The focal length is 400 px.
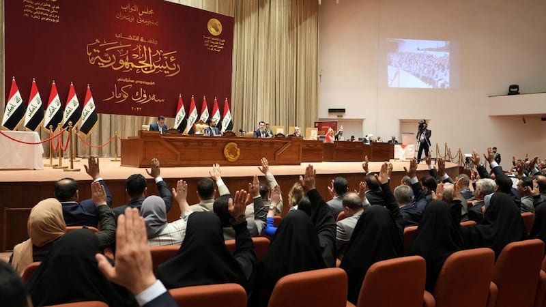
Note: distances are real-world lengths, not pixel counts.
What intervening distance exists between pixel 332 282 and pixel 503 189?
246 centimetres

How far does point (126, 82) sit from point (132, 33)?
1356 millimetres

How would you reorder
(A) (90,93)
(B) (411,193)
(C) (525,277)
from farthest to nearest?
(A) (90,93), (B) (411,193), (C) (525,277)

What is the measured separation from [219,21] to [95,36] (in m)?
3.62

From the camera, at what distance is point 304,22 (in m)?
16.0

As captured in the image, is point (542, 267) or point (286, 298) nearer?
point (286, 298)

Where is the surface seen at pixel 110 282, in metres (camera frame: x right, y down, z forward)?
(-0.63, 0.50, 1.55)

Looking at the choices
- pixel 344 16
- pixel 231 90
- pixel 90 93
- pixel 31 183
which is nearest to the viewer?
pixel 31 183

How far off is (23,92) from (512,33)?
18187 mm

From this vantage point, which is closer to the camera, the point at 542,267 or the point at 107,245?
the point at 107,245

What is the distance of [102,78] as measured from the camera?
1005 centimetres

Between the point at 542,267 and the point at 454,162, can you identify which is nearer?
the point at 542,267

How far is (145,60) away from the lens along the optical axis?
429 inches

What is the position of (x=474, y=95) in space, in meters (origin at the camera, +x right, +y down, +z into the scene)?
(8.57, -2.45, 16.94)

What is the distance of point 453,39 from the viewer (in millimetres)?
16797

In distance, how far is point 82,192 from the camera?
4.73 m

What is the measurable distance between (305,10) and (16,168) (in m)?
12.7

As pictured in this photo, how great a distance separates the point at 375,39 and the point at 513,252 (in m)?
15.5

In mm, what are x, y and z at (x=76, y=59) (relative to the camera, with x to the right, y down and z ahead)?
(-4783, -2296, 9680)

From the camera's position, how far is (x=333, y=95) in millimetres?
16828

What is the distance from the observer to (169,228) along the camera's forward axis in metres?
2.55

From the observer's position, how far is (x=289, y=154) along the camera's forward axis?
29.8 ft

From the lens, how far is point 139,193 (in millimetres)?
3209
